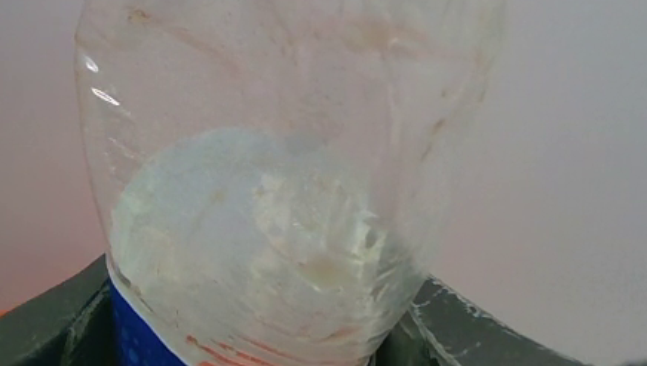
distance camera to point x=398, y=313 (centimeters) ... 10.3
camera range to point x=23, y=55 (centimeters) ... 45.8
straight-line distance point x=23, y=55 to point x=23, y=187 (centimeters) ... 10.3
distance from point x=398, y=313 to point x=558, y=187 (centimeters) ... 40.9
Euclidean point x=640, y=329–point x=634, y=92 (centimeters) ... 18.5
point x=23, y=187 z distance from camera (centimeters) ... 48.8
